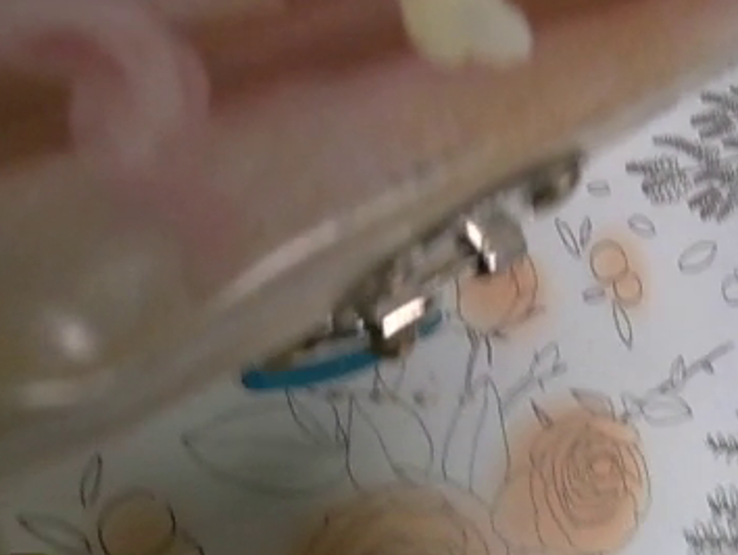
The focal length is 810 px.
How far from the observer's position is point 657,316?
0.520 ft

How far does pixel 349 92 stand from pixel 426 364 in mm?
96

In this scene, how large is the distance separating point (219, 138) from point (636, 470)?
0.129m

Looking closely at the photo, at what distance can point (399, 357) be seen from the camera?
0.136 meters

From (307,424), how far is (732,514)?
0.089m

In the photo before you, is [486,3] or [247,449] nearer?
[486,3]

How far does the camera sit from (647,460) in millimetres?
151

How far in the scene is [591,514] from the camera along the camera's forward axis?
0.473 ft

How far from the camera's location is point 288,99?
0.044 meters

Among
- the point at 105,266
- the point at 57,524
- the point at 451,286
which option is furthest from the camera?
the point at 451,286

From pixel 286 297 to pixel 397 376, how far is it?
3.62 inches

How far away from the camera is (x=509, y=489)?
0.139 meters

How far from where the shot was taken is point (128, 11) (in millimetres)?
42

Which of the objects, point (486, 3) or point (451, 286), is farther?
point (451, 286)

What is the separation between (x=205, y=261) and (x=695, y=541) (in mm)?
141

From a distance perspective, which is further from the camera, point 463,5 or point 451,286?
point 451,286

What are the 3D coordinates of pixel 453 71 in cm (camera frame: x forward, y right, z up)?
(4.9, 0.5, 1.2)

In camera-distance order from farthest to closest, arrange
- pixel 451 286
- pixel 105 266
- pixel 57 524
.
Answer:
pixel 451 286
pixel 57 524
pixel 105 266

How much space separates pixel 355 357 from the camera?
13.3 cm

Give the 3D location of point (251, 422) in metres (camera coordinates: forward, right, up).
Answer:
(0.125, -0.018, -0.022)

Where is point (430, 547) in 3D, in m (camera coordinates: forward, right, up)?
(0.132, 0.010, -0.044)

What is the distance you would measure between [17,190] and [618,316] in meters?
0.133

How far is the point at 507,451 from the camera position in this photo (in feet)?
0.461
